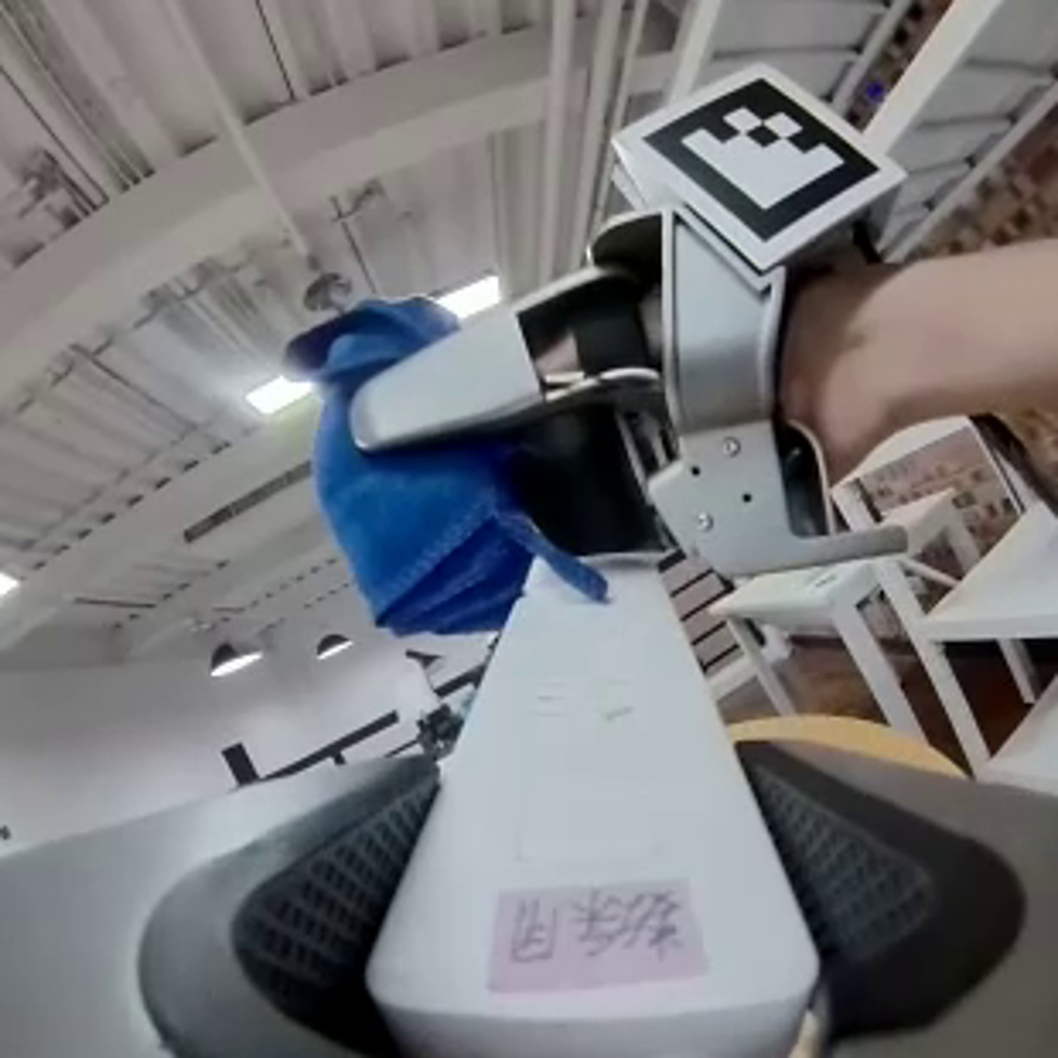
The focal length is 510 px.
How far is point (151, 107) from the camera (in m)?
1.120
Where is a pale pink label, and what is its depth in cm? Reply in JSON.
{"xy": [626, 933], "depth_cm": 6.0}
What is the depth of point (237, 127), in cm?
113.9
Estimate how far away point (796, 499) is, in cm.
13.6
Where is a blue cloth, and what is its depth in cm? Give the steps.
Location: (438, 540)
Endpoints: (335, 529), (501, 441)
Apparent size = sqrt((501 - 335)^2 + (529 - 441)^2) = 188 px
Actual size: about 6.6 cm
Distance = focal length * actual size / apparent size = 510 * 6.6 / 188 = 17.9 cm
